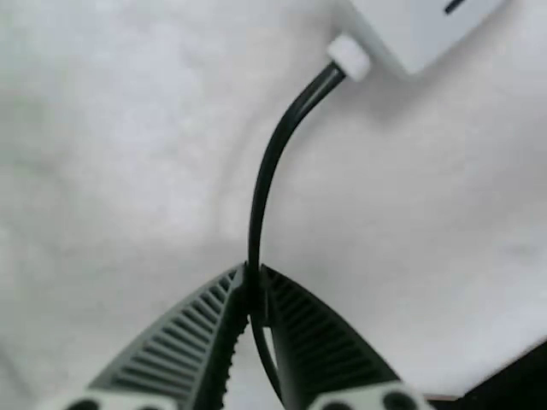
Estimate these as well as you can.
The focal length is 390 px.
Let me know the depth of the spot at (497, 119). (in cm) Roughly 11.8 cm.
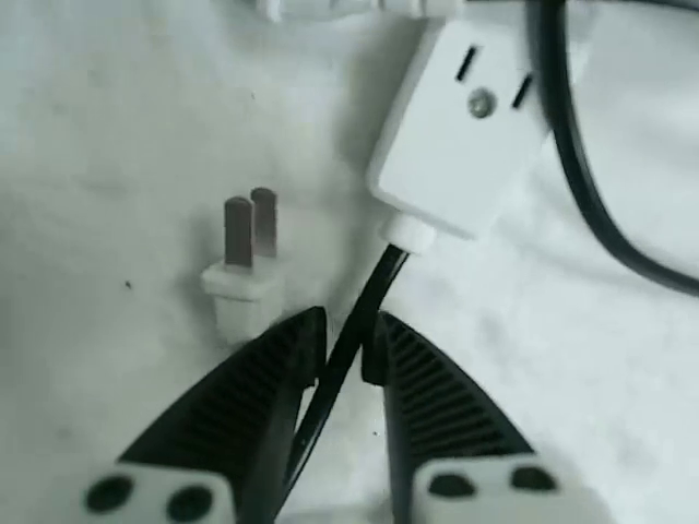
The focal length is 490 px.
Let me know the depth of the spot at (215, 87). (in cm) Roughly 11.4 cm.
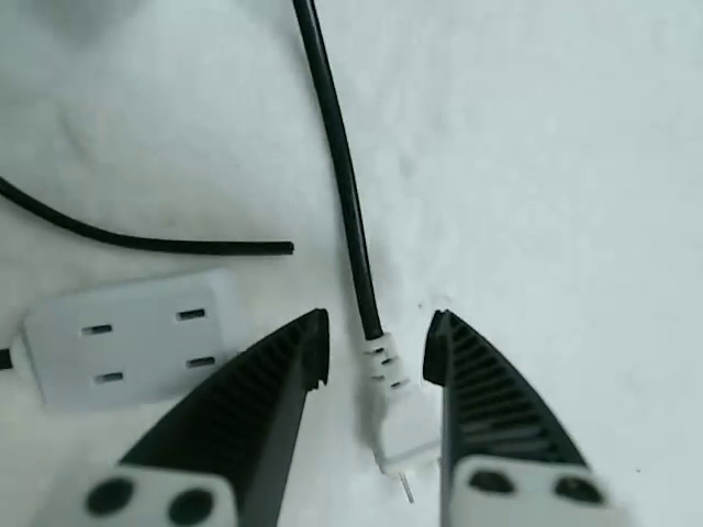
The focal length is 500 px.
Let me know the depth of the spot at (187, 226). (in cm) Roughly 13.5 cm.
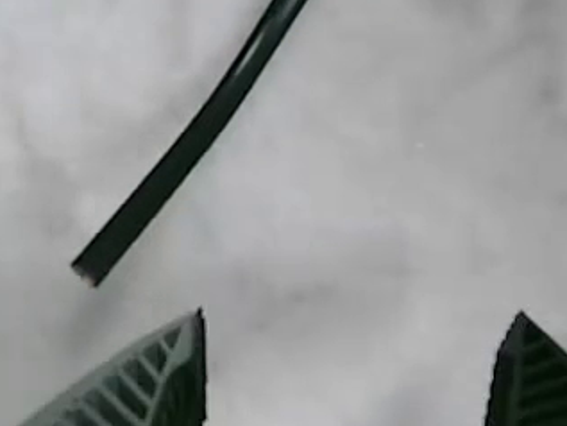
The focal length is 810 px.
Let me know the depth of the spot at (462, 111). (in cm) Roughly 12.7 cm.
